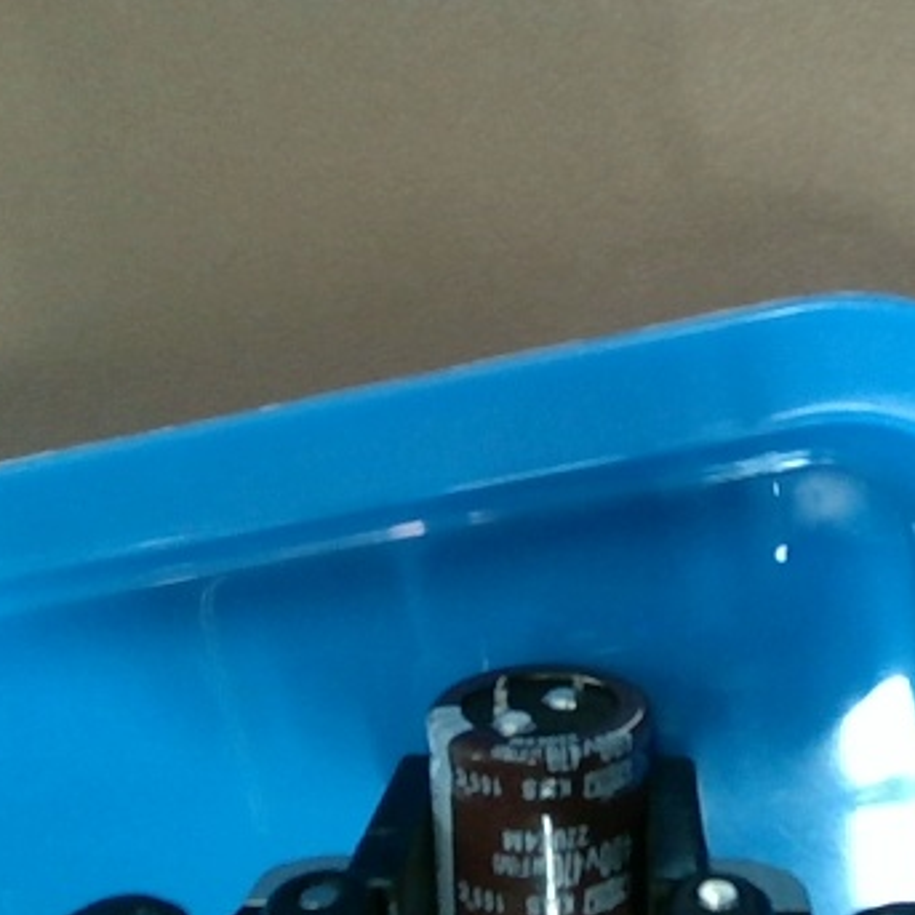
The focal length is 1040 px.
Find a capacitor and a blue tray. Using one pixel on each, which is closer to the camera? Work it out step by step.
Capacitor: pixel (542, 745), depth ≈ 12.7 cm
Blue tray: pixel (52, 684), depth ≈ 16.3 cm
Comparison: 12.7 < 16.3
Answer: capacitor
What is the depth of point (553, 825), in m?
0.128
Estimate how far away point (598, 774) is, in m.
0.129
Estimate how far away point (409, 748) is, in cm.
16.0
